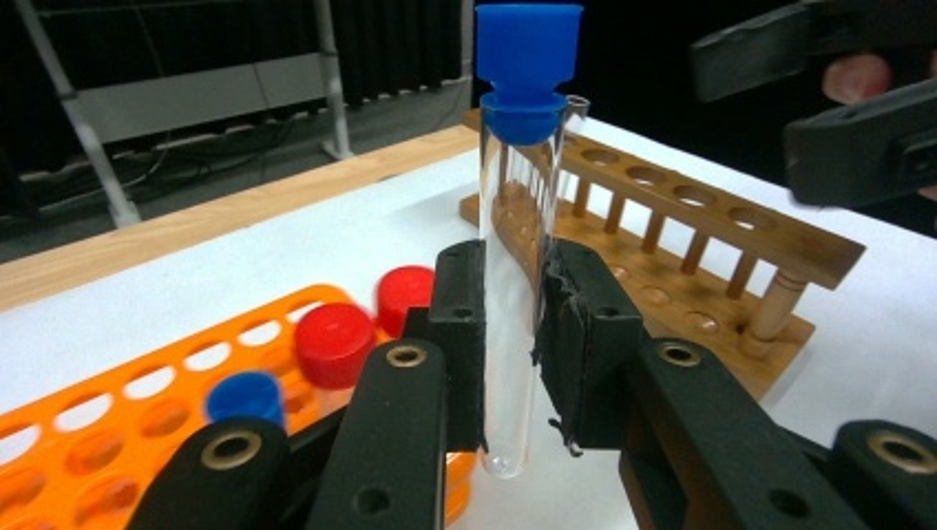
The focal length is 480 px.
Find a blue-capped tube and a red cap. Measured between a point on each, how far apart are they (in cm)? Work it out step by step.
Blue-capped tube: pixel (529, 32), depth ≈ 6.1 cm
Red cap: pixel (337, 325), depth ≈ 11.9 cm
Offset in the image plane ≈ 6.0 cm
Depth offset = 11.9 - 6.1 = 5.8 cm
Total distance = √(offset in the image plane² + depth offset²) = √(6.0² + 5.8²) = 8.3 cm
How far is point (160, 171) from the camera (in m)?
1.753
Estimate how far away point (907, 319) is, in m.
0.303
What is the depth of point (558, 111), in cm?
6.9
